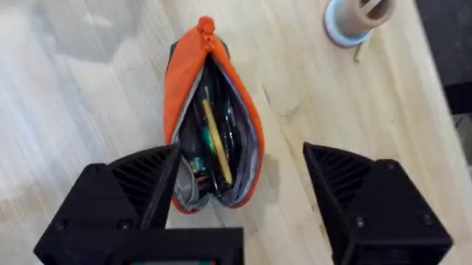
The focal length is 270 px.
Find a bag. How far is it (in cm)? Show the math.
Position in the image: (212, 121)
Edges: (199, 19), (222, 203)
Apparent size = √((222 − 199)² + (203 − 19)²) = 185 px
True size ≈ 22.2 cm
Depth = focal length × true size / apparent size = 270 × 22.2 / 185 = 32.4 cm
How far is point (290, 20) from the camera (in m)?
0.408
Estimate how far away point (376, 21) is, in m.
0.365
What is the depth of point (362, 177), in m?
0.137
